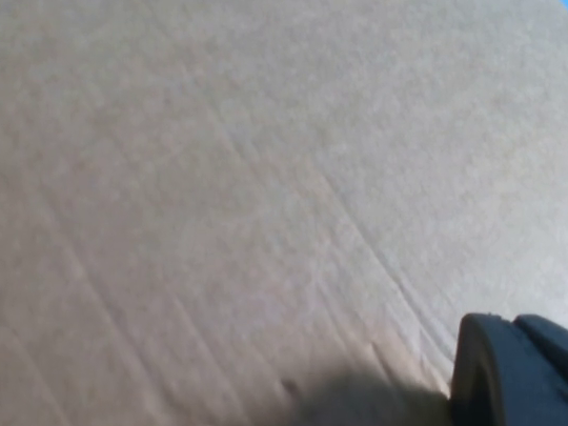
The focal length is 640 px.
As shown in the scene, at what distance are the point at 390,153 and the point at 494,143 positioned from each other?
2.9 centimetres

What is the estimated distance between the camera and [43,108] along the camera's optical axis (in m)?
0.081

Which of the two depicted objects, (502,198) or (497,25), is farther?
(497,25)

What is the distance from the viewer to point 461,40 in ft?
0.464

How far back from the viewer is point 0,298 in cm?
6.6

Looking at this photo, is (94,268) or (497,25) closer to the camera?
(94,268)

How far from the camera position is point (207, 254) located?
80mm

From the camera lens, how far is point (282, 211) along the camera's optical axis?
0.297 feet

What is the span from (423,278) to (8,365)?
0.196 feet

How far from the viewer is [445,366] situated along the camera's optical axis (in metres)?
0.090

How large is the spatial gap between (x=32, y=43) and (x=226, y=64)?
0.029 meters

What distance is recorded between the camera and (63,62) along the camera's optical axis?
0.086 metres

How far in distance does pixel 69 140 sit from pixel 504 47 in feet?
0.352

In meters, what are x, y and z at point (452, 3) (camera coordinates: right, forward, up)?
(0.038, 0.149, 0.047)

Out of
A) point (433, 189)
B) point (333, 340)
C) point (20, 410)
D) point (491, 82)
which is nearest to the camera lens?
point (20, 410)

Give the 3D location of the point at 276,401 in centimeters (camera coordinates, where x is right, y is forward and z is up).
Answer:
(-0.1, 7.4, -2.2)

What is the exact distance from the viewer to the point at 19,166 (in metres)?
0.075

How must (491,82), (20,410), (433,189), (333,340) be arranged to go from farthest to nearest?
1. (491,82)
2. (433,189)
3. (333,340)
4. (20,410)

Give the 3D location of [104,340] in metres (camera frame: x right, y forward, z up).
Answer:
(-0.019, 0.068, -0.014)

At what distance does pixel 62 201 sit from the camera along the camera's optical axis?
75mm
